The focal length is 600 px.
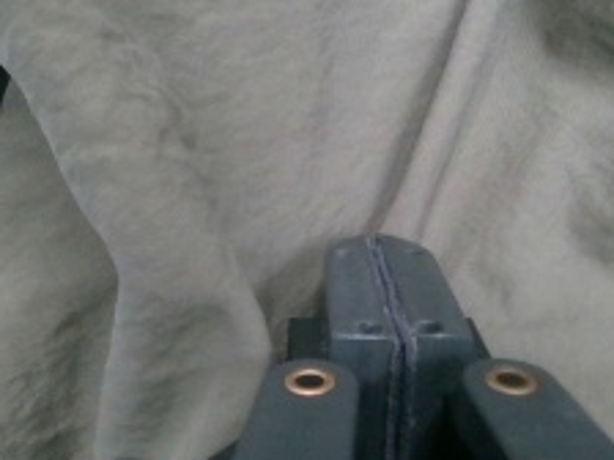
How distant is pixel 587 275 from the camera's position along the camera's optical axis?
11.7 cm

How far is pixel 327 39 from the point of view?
117 mm

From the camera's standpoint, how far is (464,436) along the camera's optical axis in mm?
68

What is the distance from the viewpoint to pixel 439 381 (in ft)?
0.245

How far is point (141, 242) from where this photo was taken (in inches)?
3.68

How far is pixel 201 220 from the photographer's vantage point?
9.8 cm

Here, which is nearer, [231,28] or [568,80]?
[231,28]

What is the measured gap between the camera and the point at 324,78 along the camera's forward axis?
4.52 inches

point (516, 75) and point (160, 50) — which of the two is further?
point (516, 75)

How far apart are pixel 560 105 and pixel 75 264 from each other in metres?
0.104

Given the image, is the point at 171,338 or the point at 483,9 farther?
the point at 483,9

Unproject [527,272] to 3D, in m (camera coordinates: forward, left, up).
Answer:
(0.114, -0.042, -0.008)

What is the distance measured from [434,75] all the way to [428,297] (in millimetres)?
54

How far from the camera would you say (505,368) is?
2.81 inches

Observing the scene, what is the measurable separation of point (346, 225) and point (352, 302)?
3.0 centimetres

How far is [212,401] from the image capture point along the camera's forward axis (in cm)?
9.4

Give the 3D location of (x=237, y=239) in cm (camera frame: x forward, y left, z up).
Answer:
(10.7, 1.3, -0.2)

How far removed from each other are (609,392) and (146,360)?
8.2cm

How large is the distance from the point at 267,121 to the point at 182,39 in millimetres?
21

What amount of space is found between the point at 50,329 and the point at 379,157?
6.6 cm

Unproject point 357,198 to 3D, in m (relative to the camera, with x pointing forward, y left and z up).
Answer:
(0.112, -0.009, 0.006)
